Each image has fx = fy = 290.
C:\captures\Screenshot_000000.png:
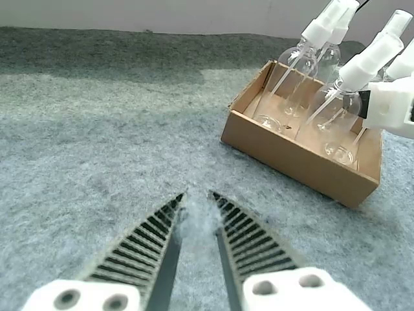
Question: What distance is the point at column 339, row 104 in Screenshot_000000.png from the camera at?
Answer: 27 cm

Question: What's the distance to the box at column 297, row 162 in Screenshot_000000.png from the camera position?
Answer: 29 cm

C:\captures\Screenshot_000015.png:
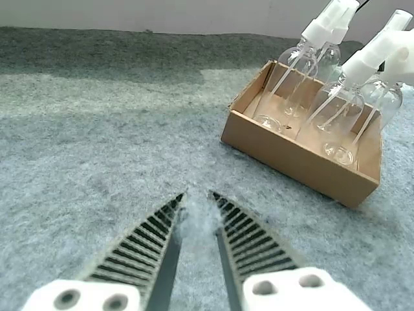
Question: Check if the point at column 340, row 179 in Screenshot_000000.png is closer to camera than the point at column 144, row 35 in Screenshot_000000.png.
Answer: yes

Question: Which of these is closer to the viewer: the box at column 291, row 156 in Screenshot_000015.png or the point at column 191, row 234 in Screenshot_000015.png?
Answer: the point at column 191, row 234 in Screenshot_000015.png

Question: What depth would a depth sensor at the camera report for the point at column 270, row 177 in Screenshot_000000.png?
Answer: 30 cm

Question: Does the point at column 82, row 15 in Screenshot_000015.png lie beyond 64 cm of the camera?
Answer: no

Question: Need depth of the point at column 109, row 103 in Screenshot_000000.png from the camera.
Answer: 32 cm

